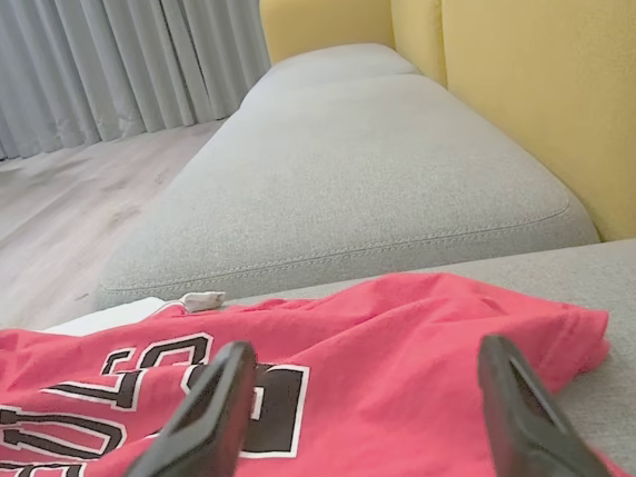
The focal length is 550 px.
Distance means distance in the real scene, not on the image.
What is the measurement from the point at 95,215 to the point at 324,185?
66.70 inches

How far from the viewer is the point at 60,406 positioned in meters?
0.262

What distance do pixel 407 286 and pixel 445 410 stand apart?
0.336 feet

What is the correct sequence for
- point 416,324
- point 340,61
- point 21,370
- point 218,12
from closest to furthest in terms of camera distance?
point 416,324, point 21,370, point 340,61, point 218,12

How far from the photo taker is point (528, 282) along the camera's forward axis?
0.343m

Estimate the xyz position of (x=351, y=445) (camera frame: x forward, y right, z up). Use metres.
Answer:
(0.221, 0.014, -0.087)

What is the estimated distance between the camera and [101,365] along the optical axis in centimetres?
31.4

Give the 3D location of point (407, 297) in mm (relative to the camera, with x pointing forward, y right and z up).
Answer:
(297, 49, -32)

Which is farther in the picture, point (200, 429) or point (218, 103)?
point (218, 103)

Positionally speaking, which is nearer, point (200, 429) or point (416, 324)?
point (200, 429)

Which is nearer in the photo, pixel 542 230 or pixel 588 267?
pixel 588 267

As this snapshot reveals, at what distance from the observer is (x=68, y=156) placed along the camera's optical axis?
347.3cm

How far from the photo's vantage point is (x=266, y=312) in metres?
0.299

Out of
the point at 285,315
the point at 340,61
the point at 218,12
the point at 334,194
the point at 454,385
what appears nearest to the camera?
the point at 454,385

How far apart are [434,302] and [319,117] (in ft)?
2.593

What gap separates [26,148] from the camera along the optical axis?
12.279 ft

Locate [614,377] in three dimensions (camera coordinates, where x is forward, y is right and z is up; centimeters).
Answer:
(23.3, 13.4, -6.2)

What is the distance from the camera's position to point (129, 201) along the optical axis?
7.304 feet

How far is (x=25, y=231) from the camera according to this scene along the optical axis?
6.915 ft

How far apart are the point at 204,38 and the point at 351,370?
11.665ft

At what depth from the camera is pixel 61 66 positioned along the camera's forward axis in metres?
3.569

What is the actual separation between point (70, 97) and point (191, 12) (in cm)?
92.8

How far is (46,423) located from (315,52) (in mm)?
2415
